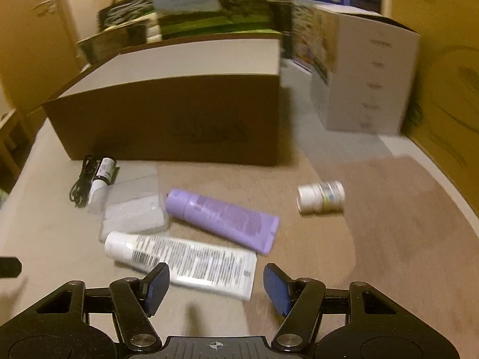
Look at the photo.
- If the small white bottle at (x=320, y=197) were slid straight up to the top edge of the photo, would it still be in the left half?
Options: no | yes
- no
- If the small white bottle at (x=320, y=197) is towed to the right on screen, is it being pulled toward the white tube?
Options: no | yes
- no
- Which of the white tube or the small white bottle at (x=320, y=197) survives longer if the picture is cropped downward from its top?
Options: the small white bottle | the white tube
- the white tube
